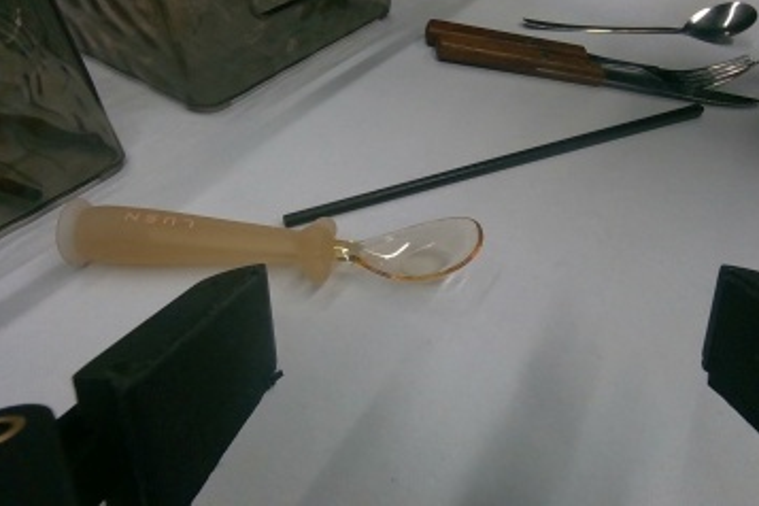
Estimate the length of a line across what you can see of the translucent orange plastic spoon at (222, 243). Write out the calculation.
True span ≈ 13.0 cm
Edge pixels: (57, 236), (474, 254)
Span in pixels = √((474 − 57)² + (254 − 236)²) = 417 px
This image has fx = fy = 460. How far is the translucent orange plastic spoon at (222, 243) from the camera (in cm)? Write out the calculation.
Depth = focal length × true span / span in pixels = 460 × 13.0 / 417 = 14.3 cm
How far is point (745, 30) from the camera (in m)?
0.34
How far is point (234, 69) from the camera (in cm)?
20.0
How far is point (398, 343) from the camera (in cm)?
14.2
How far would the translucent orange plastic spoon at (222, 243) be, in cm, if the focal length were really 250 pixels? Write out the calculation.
Depth = focal length × true span / span in pixels = 250 × 13.0 / 417 = 7.8 cm
